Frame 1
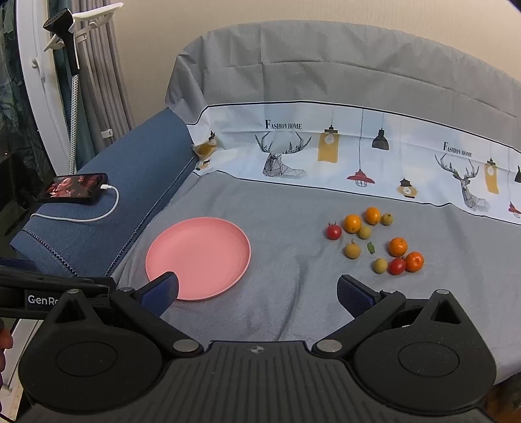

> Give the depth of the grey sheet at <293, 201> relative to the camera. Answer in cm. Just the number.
57.3
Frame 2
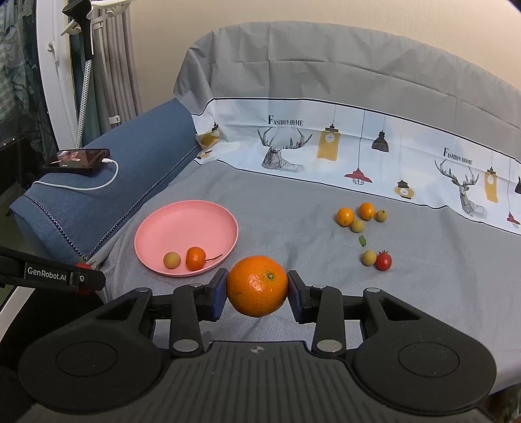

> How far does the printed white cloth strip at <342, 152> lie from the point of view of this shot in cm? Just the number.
69.6
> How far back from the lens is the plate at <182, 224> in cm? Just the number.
47.7
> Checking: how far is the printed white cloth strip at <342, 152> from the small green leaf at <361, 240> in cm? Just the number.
34.8
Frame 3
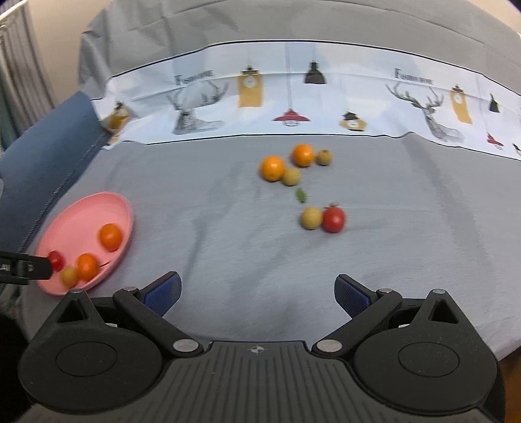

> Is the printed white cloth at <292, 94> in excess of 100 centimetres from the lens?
No.
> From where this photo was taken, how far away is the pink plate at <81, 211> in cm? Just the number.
35.0
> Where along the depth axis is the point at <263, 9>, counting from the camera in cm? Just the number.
42.9
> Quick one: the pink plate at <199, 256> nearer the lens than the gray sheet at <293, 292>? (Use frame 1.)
No.
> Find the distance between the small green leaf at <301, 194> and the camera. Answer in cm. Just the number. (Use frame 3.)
34.8
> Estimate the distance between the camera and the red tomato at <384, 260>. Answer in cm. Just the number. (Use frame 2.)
38.9
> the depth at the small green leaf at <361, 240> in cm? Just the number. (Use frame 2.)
45.4
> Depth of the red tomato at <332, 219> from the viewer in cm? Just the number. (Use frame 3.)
28.9
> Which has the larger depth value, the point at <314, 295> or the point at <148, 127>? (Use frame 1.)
point at <148, 127>
